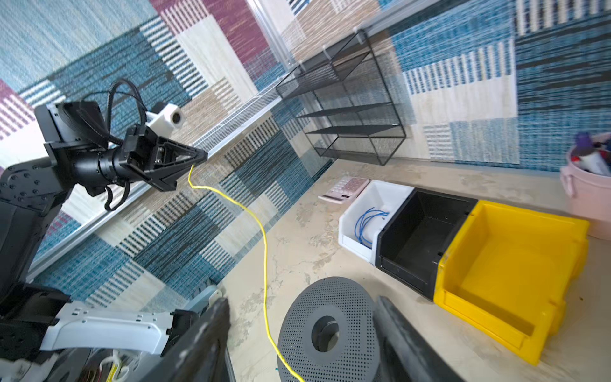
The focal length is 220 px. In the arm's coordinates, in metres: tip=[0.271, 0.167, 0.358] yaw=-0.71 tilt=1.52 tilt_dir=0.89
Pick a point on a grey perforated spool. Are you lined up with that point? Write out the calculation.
Grey perforated spool: at (334, 297)
Going straight down, the gripper lands: below the image
Error right in the image: about -0.090 m
Error up in the image: about 0.201 m
Image right, in the arm's axes = (cos(yaw), sin(yaw)) = (cos(-0.71), sin(-0.71)) = (0.758, -0.652)
Image up, in the arm's axes = (-sin(yaw), cos(yaw)) = (0.652, 0.758)
Move = error right * image right + error up * image up = -0.090 * (0.758, -0.652) + 0.201 * (0.652, 0.758) = (0.063, 0.211) m
New position = tip + move = (0.271, 0.167) + (0.063, 0.211) = (0.334, 0.378) m
Distance to move = sqrt(0.063^2 + 0.211^2) = 0.220 m
Lined up (within 0.02 m)? 0.220 >= 0.02, so no
